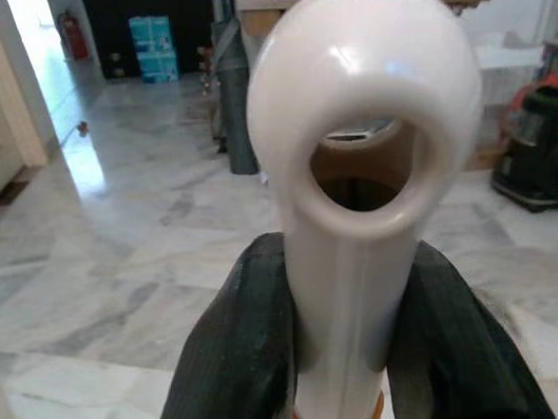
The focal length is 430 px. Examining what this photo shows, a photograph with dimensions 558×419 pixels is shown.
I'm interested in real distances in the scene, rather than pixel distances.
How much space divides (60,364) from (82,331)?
0.102 meters

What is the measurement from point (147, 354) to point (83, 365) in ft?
0.462

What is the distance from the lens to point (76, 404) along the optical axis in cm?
93.0

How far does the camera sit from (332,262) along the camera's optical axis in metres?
0.063

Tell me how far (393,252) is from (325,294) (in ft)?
0.042

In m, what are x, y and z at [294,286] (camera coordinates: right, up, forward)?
(0.003, -0.013, 0.071)

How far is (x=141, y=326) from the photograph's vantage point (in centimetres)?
111.3

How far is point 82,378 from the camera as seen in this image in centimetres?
98.5

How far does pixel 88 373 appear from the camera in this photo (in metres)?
0.996

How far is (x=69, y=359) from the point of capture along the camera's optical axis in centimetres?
103.2

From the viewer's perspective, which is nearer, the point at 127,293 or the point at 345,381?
the point at 345,381

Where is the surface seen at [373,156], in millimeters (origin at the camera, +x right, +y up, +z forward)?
(14, 8, 65)

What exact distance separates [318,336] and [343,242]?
2.2cm

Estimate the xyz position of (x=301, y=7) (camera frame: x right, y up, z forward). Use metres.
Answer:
(0.004, 0.035, 0.075)

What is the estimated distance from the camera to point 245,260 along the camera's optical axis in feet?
0.289

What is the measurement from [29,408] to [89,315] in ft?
0.896

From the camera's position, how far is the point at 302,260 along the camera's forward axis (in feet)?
0.215

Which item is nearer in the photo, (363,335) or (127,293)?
(363,335)

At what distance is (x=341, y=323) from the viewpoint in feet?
0.232

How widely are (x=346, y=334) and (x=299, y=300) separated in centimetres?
1.0
